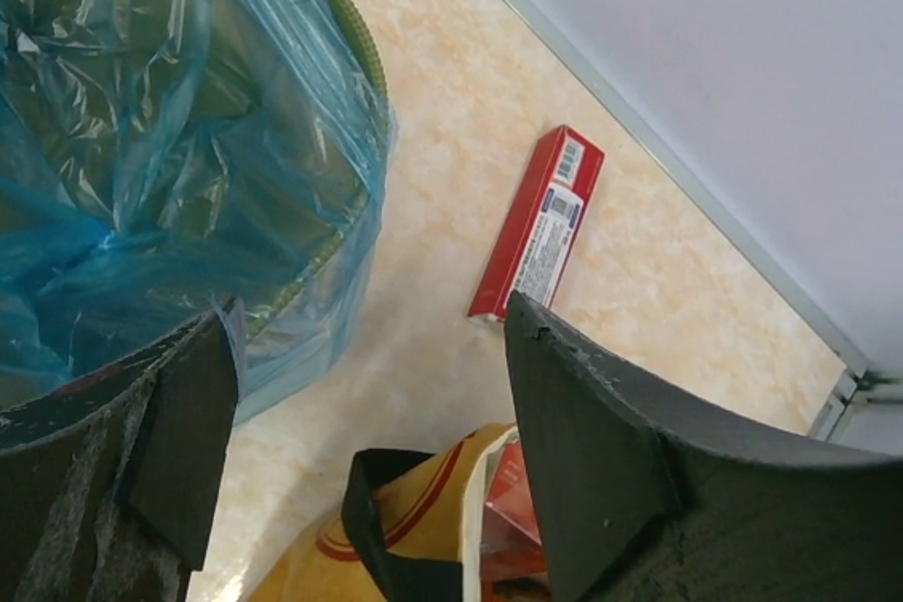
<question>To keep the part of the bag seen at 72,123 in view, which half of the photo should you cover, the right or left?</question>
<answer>right</answer>
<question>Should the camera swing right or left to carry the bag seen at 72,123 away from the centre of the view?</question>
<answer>right</answer>
